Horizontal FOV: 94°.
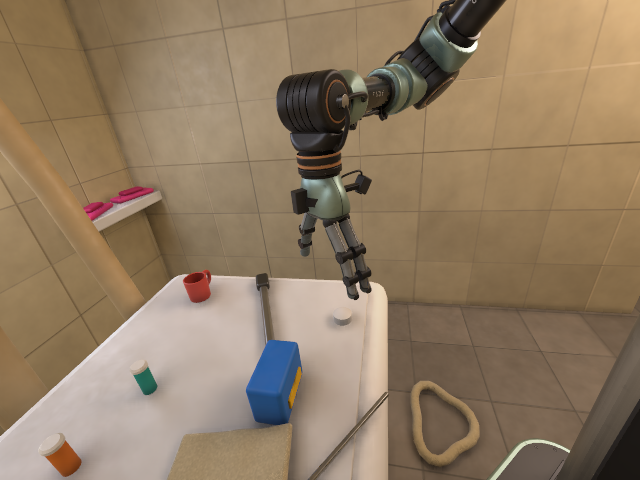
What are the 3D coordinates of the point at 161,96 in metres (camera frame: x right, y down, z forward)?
(-0.825, -0.747, 1.548)

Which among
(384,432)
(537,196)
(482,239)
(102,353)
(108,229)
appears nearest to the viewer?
(384,432)

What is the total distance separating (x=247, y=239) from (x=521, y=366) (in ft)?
5.170

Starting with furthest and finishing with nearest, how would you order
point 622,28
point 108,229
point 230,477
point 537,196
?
point 108,229 > point 537,196 > point 622,28 > point 230,477

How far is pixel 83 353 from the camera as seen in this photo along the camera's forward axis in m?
1.533

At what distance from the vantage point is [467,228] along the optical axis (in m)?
1.553

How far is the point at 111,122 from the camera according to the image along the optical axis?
1.672m

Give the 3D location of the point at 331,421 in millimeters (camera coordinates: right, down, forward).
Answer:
(19, 299, 490)

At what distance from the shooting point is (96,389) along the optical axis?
58.8 cm

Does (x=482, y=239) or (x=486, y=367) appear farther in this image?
(x=482, y=239)

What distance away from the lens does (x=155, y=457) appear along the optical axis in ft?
1.523

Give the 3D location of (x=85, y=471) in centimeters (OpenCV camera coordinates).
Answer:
(-35.9, 35.4, 45.5)

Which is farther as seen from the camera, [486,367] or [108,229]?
[108,229]

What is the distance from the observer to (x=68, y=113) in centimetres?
144.9

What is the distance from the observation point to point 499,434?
112.1 cm

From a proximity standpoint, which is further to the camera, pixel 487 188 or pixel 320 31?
pixel 487 188

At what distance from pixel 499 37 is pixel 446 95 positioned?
26.2 cm

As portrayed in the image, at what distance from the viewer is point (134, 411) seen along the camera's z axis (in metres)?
0.538

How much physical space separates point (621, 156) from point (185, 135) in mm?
2066

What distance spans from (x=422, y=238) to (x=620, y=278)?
99.8 cm

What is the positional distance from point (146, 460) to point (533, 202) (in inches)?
66.96

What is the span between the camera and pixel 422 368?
1.407 meters

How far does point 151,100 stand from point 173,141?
21.9 centimetres
